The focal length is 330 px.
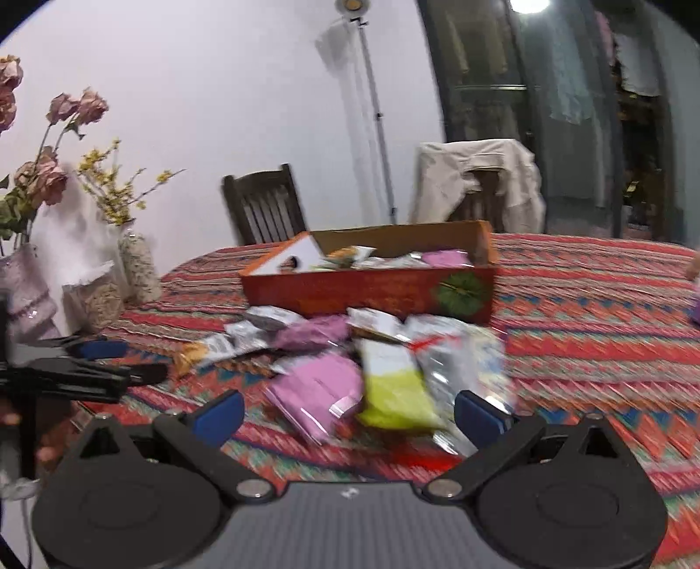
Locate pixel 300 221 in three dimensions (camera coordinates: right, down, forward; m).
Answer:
(-0.213, -0.401, 1.321)

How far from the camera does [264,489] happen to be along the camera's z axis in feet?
0.18

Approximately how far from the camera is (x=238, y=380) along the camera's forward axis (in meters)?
0.33

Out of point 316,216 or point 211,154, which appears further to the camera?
point 316,216

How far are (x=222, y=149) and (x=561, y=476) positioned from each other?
1189 mm

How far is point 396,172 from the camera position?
1786mm

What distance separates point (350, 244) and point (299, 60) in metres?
1.43

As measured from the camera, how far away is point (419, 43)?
142.0cm

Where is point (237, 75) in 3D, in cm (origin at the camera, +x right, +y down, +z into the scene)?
(-44.0, -93.0, 93.8)

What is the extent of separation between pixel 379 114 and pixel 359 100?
324mm

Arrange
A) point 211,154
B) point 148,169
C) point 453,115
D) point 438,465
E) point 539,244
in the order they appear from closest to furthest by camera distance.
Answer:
1. point 438,465
2. point 539,244
3. point 148,169
4. point 211,154
5. point 453,115

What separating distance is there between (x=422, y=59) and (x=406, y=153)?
652mm

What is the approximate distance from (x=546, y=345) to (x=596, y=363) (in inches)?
2.33

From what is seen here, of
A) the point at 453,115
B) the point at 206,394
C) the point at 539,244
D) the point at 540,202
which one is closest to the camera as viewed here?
the point at 206,394

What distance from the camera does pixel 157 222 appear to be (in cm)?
76.2

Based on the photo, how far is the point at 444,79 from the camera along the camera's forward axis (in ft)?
5.06

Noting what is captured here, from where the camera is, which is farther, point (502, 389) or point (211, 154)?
point (211, 154)

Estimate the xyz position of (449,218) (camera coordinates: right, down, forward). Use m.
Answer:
(0.420, -0.415, 1.294)

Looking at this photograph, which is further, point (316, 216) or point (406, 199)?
point (406, 199)

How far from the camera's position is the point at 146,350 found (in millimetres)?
423

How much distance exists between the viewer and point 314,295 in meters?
0.39

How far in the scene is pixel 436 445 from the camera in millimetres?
196

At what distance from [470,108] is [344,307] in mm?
2158
